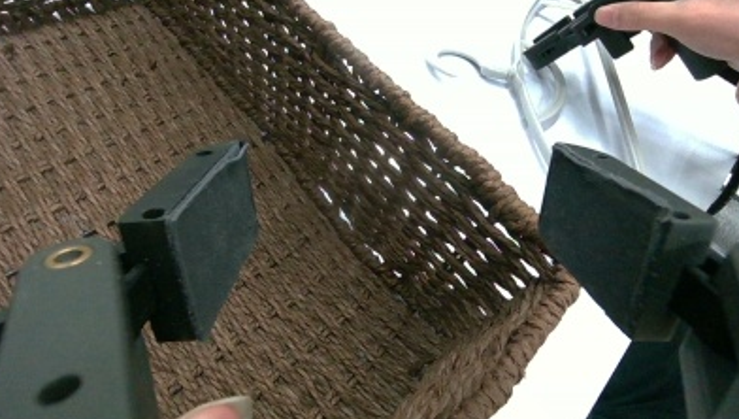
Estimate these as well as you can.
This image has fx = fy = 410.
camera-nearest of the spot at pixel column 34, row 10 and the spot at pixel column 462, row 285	spot at pixel column 462, row 285
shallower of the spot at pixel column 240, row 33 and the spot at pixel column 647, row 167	spot at pixel column 240, row 33
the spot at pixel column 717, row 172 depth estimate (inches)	16
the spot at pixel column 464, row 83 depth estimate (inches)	15
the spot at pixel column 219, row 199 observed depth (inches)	4
